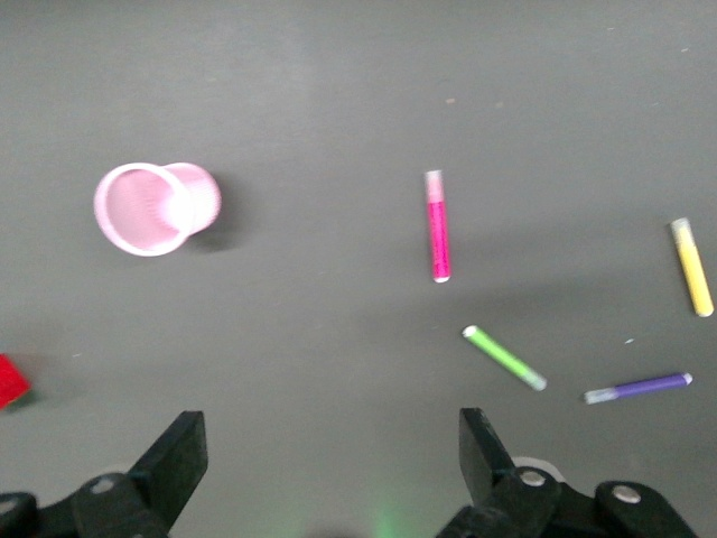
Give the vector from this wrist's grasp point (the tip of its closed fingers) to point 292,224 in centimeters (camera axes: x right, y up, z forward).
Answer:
(-7.2, 12.1, 35.4)

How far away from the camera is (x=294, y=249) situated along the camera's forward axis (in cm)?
52.7

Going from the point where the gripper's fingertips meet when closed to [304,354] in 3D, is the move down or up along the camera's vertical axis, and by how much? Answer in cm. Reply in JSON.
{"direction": "down", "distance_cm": 4.3}

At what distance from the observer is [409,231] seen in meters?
0.519

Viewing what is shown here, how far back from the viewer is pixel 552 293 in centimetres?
53.9

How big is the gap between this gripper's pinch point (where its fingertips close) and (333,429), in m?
0.460

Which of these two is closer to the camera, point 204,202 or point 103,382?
point 204,202

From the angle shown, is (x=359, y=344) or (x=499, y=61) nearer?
(x=499, y=61)

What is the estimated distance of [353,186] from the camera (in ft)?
1.659

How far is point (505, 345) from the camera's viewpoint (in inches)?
22.02

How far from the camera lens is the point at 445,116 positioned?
48.3cm

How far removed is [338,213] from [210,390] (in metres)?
0.297

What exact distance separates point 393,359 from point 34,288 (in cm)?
46.6

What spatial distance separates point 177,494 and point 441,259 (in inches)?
16.78

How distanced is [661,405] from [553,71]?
45.8 cm

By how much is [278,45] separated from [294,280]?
265 mm

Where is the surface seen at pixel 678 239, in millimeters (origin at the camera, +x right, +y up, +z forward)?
(380, 42, 517)

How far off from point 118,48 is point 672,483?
907mm

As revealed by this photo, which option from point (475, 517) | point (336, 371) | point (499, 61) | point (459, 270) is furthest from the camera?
point (336, 371)

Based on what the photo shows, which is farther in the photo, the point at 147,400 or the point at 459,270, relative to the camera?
the point at 147,400

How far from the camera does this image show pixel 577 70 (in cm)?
46.8

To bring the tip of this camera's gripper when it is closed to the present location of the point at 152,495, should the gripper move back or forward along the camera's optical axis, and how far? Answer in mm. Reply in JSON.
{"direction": "back", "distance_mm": 49}

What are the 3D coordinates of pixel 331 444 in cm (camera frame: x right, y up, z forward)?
(-4.3, -23.8, 60.4)

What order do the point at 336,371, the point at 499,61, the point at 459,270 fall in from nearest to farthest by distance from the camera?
the point at 499,61 < the point at 459,270 < the point at 336,371

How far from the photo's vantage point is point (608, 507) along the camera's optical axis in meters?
0.093

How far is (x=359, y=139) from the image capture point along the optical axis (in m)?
0.491

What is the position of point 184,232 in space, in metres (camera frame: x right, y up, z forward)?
(-0.175, 0.041, 0.427)
